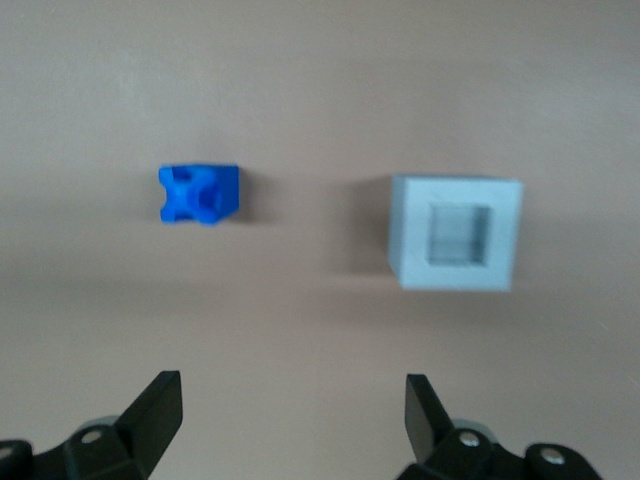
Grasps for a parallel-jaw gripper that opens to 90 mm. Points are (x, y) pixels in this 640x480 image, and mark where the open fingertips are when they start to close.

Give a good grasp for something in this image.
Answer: [[203, 244], [205, 140]]

